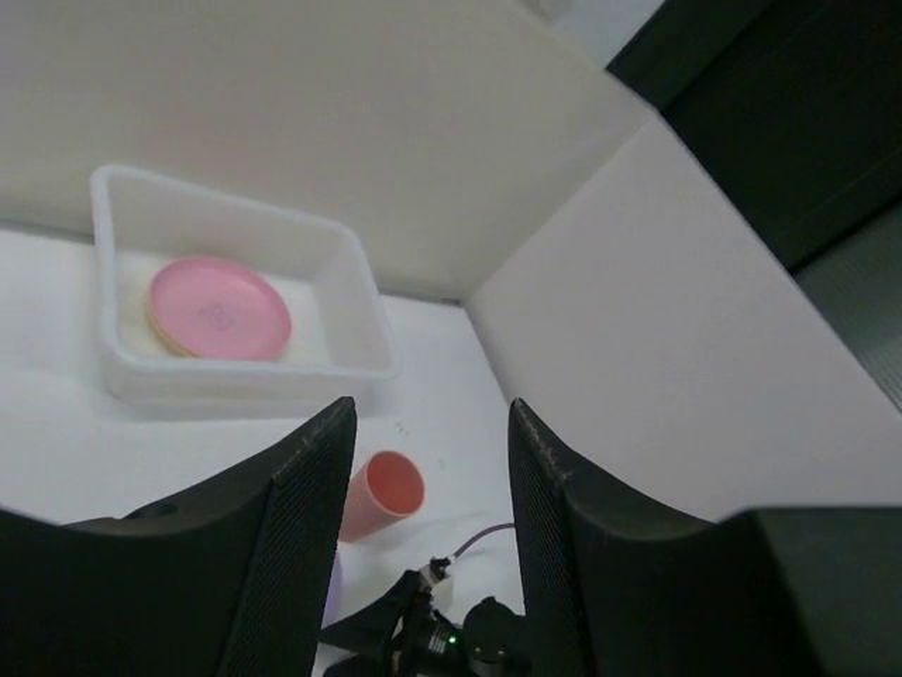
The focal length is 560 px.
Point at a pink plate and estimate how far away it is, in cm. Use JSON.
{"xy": [214, 309], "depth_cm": 79.8}
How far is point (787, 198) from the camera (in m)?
2.199
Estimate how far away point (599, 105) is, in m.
0.902
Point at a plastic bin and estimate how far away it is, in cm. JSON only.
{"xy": [155, 219], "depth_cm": 76.3}
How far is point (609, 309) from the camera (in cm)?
101.1
